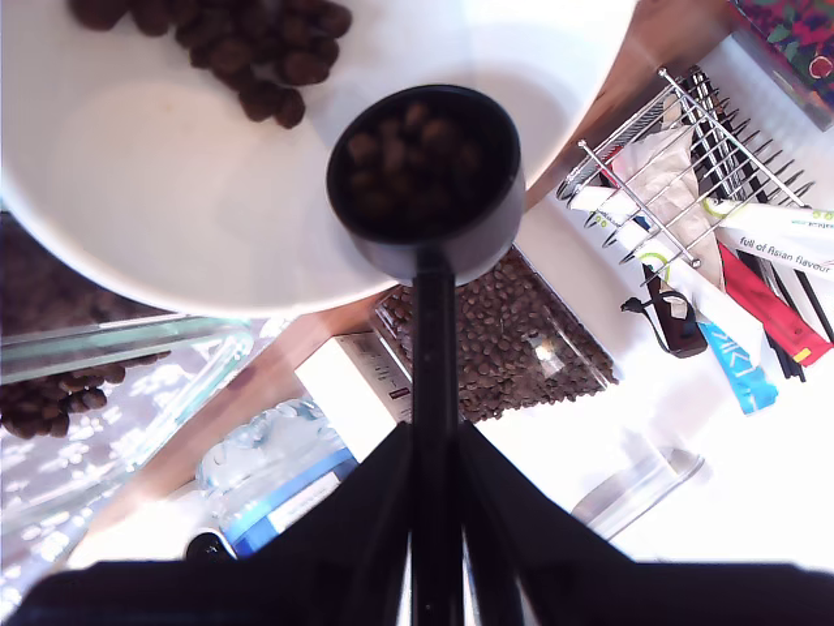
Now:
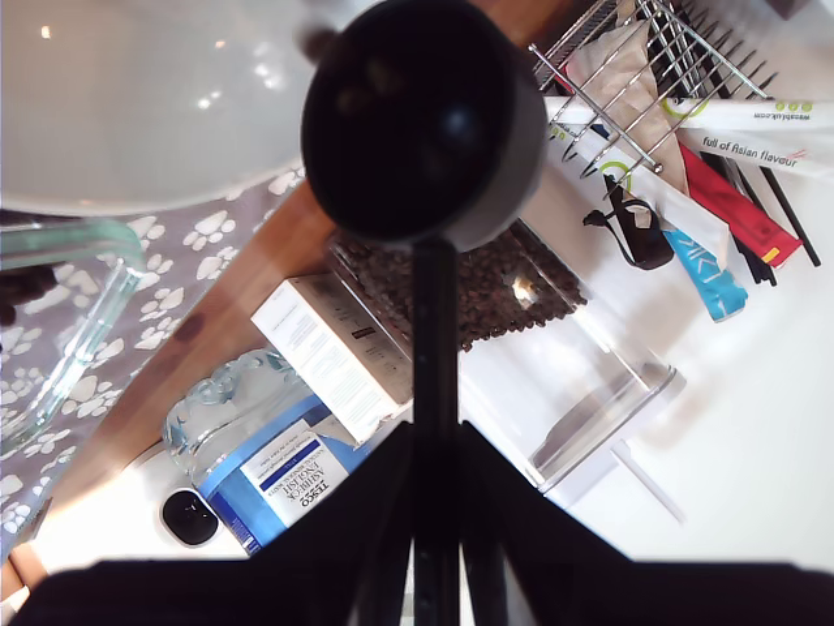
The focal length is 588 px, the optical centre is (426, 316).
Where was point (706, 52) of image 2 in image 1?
[747, 159]
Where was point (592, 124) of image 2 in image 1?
[634, 216]
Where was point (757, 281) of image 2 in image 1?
[787, 376]
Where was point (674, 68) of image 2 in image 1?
[715, 171]
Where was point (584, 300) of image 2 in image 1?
[616, 380]
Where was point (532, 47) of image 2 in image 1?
[581, 143]
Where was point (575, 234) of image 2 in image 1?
[610, 315]
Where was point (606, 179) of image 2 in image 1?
[645, 268]
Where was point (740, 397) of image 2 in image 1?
[766, 489]
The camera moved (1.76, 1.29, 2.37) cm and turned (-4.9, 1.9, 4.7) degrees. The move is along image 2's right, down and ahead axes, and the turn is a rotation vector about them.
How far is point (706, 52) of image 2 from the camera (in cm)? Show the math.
Match in image 1: (747, 159)
Lens distortion: small
Without the rotation = (747, 159) rotated by (4.9, -1.9, -4.7) degrees = (715, 81)
Disparity in y = 81 - 52 = 29 px
Pixels from centre = 81 - 316 = -235 px
Depth = (focal length * move down - pixels from centre * move ahead) / disparity = (588 * 1.29 - (-235) * 2.37) / 29 = (758.52 - (-556.95)) / 29 = 1315.47 / 29 = 45.4 cm
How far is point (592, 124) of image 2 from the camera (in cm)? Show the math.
Match in image 1: (634, 216)
Lens distortion: small
Without the rotation = (634, 216) rotated by (4.9, -1.9, -4.7) degrees = (605, 149)
Disparity in y = 149 - 124 = 25 px
Pixels from centre = 149 - 316 = -167 px
Depth = (focal length * move down - pixels from centre * move ahead) / disparity = (588 * 1.29 - (-167) * 2.37) / 25 = (758.52 - (-395.79)) / 25 = 1154.31 / 25 = 46.2 cm
